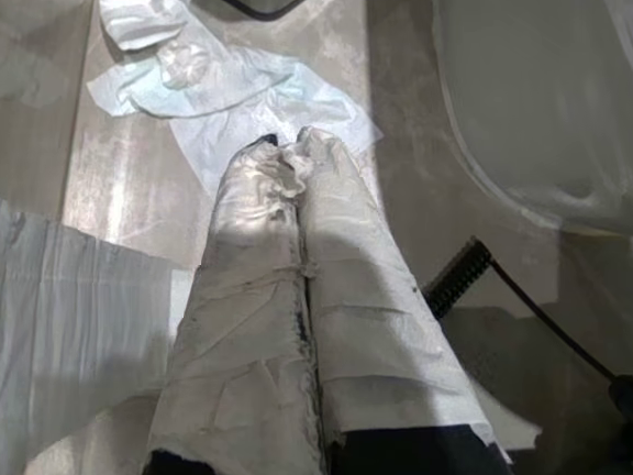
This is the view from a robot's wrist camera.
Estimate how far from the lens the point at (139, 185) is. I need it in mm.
668 millimeters.
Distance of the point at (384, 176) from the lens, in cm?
72.5 centimeters.
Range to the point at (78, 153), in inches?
26.1 inches.
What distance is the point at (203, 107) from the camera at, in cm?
68.0 centimeters.
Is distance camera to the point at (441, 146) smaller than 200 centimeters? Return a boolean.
True
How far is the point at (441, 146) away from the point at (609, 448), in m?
0.325 meters.
